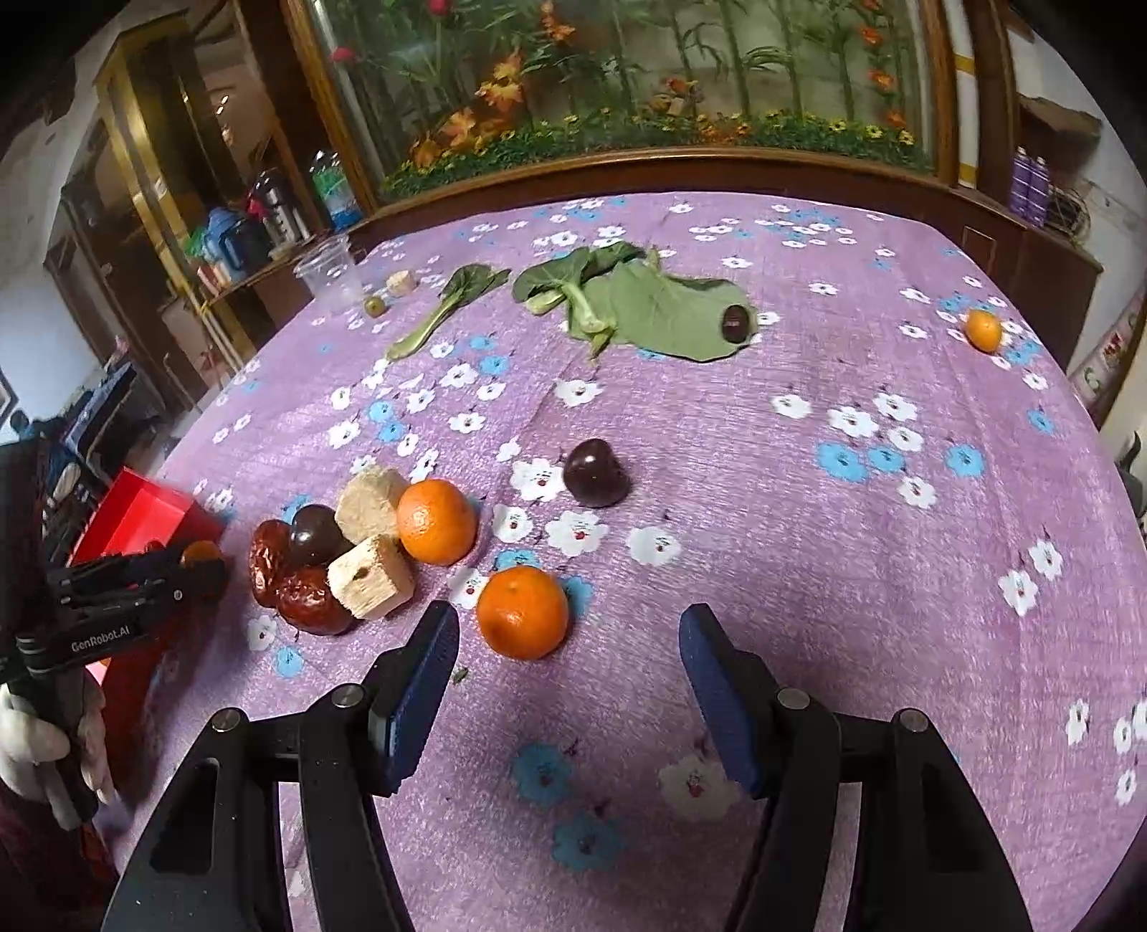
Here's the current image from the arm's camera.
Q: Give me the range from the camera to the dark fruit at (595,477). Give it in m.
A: Roughly 0.178 metres from the viewpoint.
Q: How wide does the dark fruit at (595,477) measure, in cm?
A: The dark fruit at (595,477): about 2.4 centimetres.
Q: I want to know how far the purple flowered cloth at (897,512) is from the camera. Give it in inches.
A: It's about 6.0 inches away.
